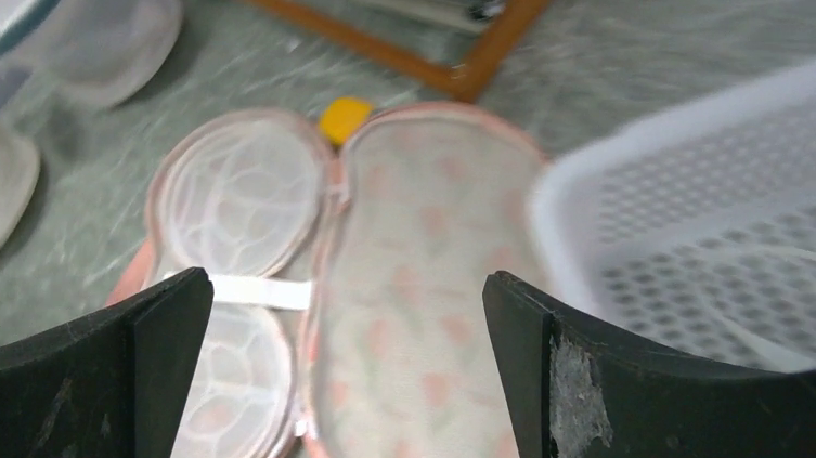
How wide is the small yellow block where the fingers would close on it? In centimeters, please.
Answer:
4.3
What depth would a depth sensor at the camera report for the small yellow block? In centimeters, please.
Answer:
40.7
